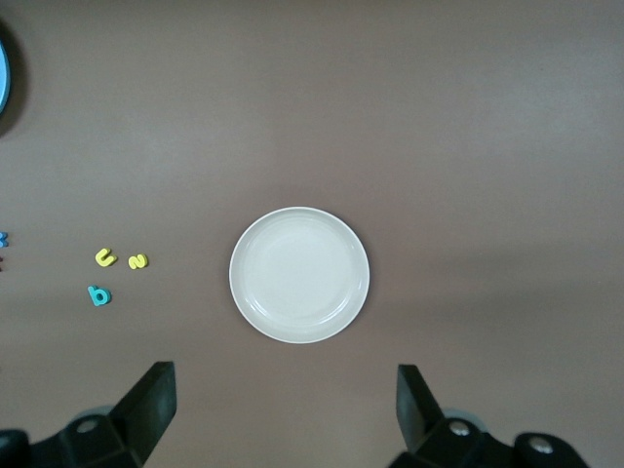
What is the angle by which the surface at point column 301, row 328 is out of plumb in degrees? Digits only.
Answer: 70
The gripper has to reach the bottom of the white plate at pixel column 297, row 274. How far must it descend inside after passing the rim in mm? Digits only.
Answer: 18
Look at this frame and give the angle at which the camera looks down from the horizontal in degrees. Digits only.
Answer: 83
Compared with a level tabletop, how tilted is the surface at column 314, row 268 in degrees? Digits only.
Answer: 0
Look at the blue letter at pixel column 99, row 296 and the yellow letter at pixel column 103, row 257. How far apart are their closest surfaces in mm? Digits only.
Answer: 33
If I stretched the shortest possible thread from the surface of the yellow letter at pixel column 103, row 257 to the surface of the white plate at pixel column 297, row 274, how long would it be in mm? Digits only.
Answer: 177
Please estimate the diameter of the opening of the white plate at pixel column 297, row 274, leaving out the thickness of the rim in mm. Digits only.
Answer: 186
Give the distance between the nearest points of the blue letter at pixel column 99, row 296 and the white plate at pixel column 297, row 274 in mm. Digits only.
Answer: 189
